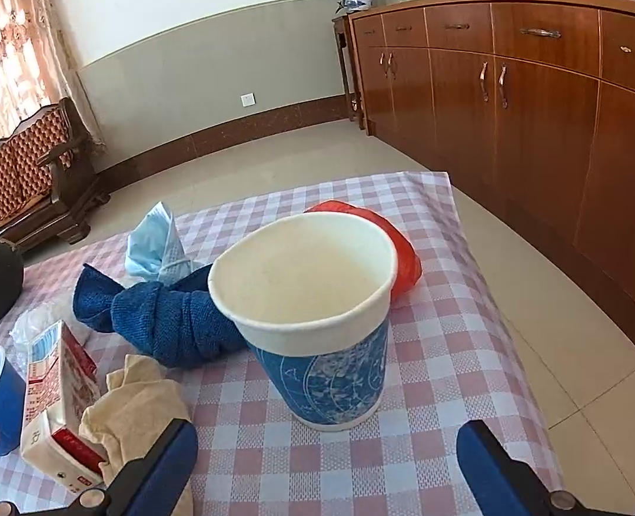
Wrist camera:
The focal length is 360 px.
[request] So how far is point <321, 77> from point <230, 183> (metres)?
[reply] approx. 1.127 metres
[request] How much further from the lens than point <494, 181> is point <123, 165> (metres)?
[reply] approx. 1.216 metres
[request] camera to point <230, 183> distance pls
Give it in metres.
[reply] approx. 1.858 metres
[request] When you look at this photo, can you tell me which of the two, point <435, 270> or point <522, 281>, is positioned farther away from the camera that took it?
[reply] point <522, 281>
